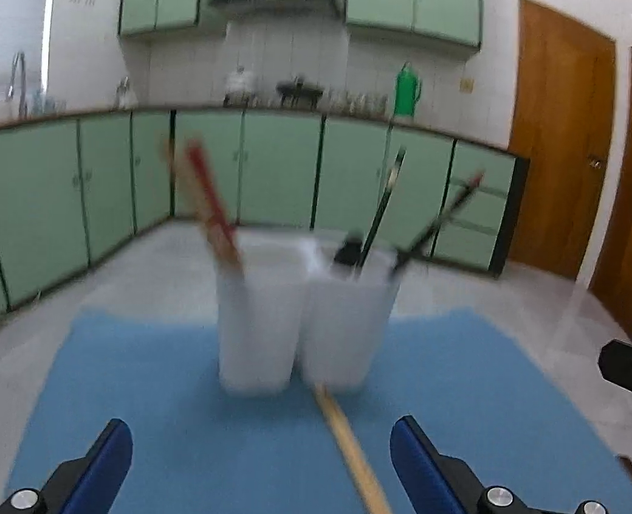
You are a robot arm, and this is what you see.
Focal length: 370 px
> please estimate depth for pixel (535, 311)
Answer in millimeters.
1835 mm.
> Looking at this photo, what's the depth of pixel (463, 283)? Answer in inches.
79.0 in.
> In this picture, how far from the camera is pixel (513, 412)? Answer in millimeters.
326 mm.
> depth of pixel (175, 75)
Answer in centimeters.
254.9 cm.
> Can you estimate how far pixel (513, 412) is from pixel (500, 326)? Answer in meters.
1.445 m.
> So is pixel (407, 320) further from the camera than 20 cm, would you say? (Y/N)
Y.
